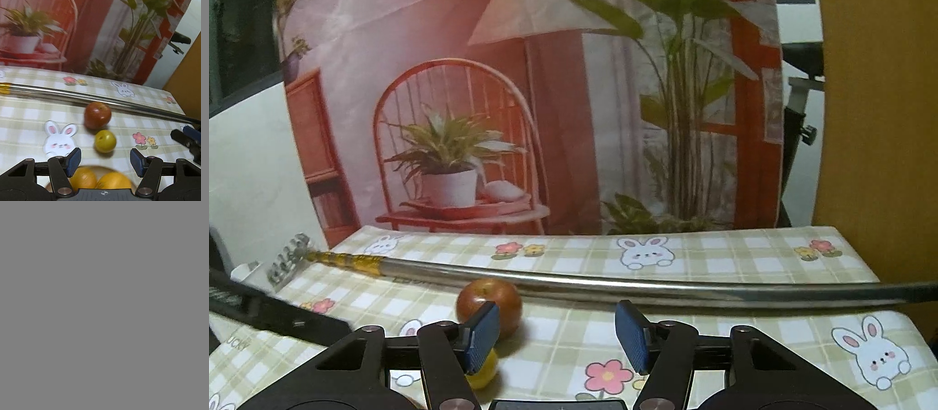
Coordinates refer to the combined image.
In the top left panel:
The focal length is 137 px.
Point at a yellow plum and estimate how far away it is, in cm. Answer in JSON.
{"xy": [105, 141], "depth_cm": 27.2}
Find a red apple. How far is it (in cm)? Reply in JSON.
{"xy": [97, 115], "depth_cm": 29.3}
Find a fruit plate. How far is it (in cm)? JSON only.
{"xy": [89, 167], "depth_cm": 23.1}
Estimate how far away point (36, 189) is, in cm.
5.7
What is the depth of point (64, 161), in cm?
10.0
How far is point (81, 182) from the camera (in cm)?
19.2
